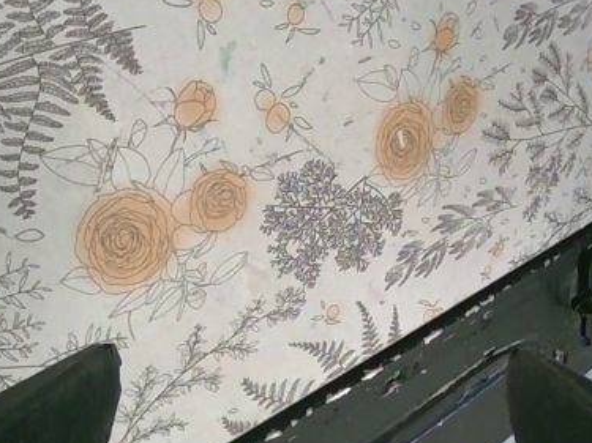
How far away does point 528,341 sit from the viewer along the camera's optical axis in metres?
0.448

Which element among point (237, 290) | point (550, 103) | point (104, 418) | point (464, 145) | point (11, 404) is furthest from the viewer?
point (550, 103)

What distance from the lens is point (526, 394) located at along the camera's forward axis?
132mm

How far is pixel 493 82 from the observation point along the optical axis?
1.196 feet

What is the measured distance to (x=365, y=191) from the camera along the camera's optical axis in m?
0.327

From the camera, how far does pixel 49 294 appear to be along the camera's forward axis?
0.247 m

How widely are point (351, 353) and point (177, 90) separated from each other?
16.5 cm

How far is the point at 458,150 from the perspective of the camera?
36.1 cm

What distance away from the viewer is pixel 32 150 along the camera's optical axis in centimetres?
23.2

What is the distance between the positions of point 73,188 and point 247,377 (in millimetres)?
121

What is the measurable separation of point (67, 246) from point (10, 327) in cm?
3.4

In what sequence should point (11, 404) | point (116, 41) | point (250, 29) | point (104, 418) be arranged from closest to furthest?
point (11, 404) < point (104, 418) < point (116, 41) < point (250, 29)

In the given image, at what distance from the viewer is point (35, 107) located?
23.0 cm

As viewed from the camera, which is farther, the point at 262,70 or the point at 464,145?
the point at 464,145

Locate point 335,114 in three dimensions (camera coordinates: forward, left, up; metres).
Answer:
(0.306, -0.018, 0.047)

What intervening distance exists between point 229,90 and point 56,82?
67 mm

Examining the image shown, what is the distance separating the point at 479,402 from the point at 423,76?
0.708 feet

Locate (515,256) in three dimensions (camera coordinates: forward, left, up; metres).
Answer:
(0.416, -0.137, -0.022)

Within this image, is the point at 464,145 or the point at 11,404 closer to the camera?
the point at 11,404

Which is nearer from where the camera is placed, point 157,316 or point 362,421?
point 157,316

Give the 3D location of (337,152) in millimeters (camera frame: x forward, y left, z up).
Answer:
(312, -19, 31)

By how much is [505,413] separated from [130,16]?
1.149 ft

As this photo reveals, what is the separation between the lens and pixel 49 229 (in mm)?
242
